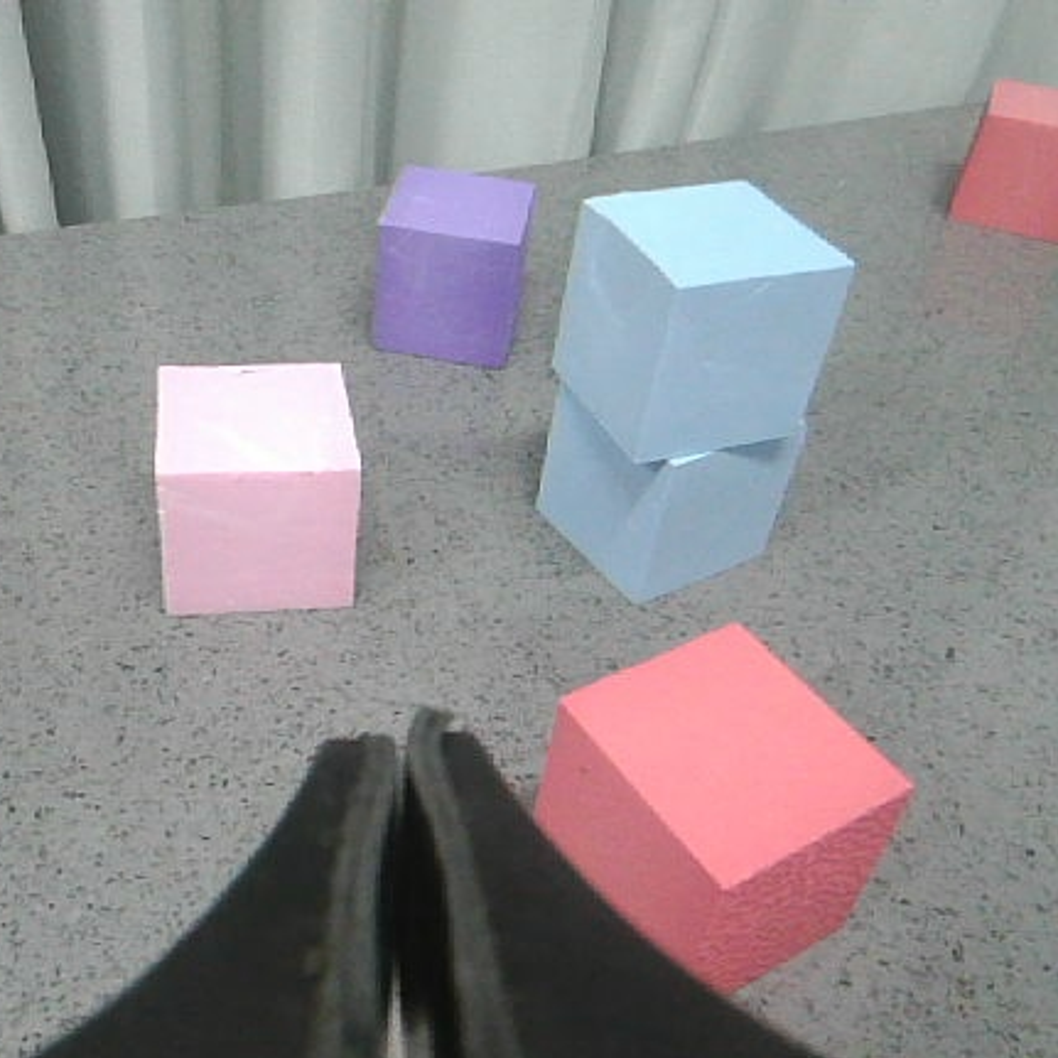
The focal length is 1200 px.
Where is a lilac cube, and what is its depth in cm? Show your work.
Pixel: (452, 227)
Edge pixels: (436, 357), (462, 172)
Size in pixels = sqrt((462 - 436)^2 + (357 - 172)^2) = 187 px
Actual size: about 8.2 cm
Distance = focal length * actual size / size in pixels = 1200 * 8.2 / 187 = 52.6 cm
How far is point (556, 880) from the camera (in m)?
0.089
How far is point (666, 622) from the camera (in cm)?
40.8
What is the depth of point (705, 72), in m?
0.714
